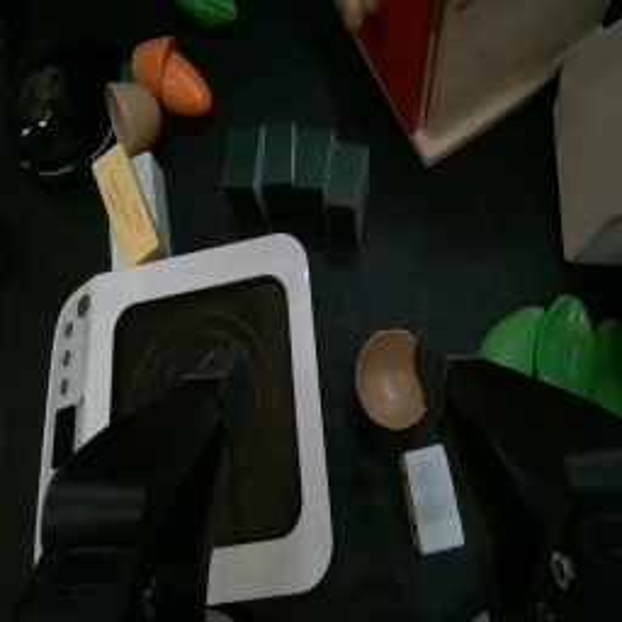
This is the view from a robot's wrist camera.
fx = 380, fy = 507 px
Q: Any idea how far the spot at (338, 32) is from the spot at (244, 472)? In centimeters, please. Number only.
A: 28.1
Q: Any idea how far the spot at (61, 134) is from the spot at (341, 513)? In centimeters, please. Number only.
A: 30.7
Q: Any idea how far the spot at (78, 530) is from the spot at (69, 261)? In centimeters, please. Number only.
A: 27.5
Q: Distance of the spot at (69, 261) from the lens? In centimeters, please. Number only.
A: 29.4
Q: Which is farther from the spot the photo was taken from, the spot at (61, 134) or the spot at (127, 35)?
A: spot at (127, 35)
Q: Estimate how far from the lens the spot at (78, 530) is. In centimeters, please. Number only.
A: 6.9
Q: Which is nearer to us in this shot, the spot at (338, 32) or the spot at (341, 513)?
A: spot at (341, 513)
